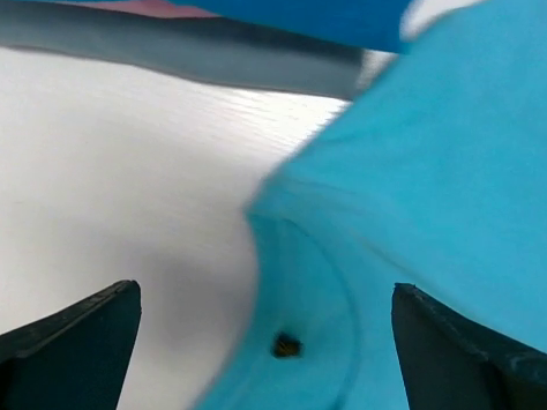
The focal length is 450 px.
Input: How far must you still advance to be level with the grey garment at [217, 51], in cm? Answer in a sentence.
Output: Moving straight along its axis, the tool tip reaches the level of the grey garment at [217, 51] after 12.9 cm.
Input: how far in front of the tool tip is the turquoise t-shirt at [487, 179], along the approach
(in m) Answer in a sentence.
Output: The forward offset of the turquoise t-shirt at [487, 179] from the gripper's fingertips along the approach axis is 0.103 m.
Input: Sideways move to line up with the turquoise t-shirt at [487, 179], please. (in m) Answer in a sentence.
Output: The off-center distance of the turquoise t-shirt at [487, 179] from the gripper centerline is 0.119 m right.
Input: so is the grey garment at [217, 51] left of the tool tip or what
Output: Yes.
